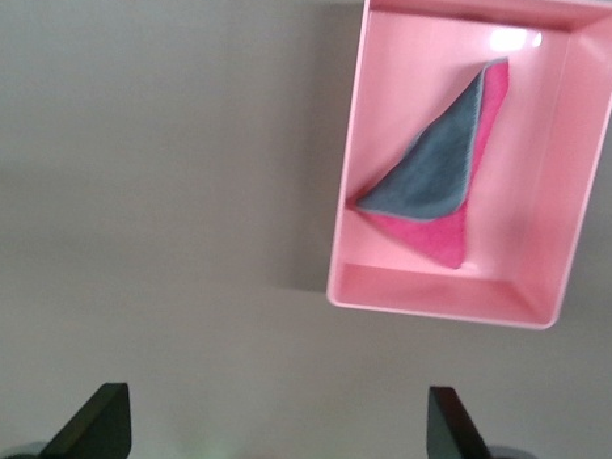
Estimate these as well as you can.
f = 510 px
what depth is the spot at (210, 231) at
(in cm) 62.1
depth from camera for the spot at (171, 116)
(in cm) 58.2
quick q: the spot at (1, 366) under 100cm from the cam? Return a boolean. True
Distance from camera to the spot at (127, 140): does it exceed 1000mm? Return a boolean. False
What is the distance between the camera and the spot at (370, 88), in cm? 56.3
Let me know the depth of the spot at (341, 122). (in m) 0.577
